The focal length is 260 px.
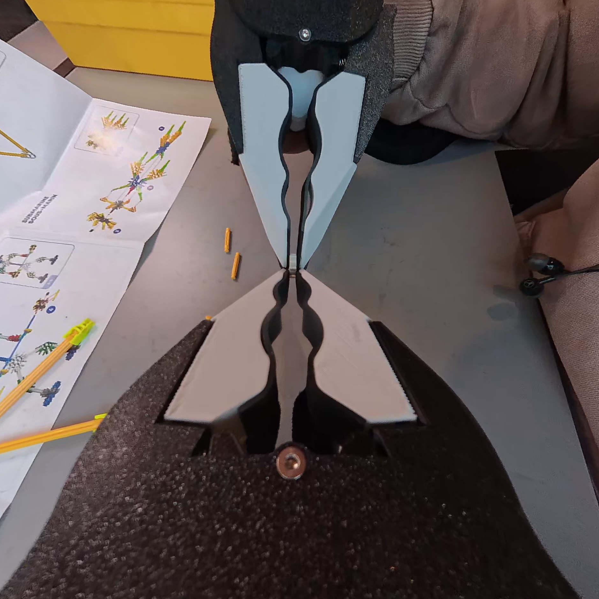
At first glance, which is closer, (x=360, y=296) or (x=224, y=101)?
(x=224, y=101)

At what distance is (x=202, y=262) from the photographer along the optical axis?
222 mm

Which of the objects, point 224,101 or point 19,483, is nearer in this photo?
point 224,101

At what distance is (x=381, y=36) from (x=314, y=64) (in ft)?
0.115

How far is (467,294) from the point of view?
0.203 m

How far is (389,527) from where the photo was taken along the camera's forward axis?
1.73 inches

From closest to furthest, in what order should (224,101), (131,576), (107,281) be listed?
(131,576) < (224,101) < (107,281)

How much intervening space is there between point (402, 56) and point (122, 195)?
0.285m

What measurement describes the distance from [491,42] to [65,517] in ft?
1.195

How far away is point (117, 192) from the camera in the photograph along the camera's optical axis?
264 mm

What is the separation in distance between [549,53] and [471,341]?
9.92 inches

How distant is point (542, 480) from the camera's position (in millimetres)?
148

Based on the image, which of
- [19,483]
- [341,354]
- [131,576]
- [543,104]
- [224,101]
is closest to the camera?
[131,576]

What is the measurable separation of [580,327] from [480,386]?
0.063m

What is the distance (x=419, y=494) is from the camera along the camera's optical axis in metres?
0.048

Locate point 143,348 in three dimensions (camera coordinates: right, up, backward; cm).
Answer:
(-11.5, -3.6, -18.8)

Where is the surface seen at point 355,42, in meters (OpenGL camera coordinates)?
(0.027, 0.127, -0.128)

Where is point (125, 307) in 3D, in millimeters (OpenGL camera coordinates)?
(-139, -7, -204)

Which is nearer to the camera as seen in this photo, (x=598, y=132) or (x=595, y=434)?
(x=595, y=434)

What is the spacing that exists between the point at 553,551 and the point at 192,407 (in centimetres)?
19.9

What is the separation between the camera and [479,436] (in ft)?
0.202

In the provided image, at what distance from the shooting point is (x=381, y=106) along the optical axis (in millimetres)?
135

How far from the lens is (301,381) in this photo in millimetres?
175
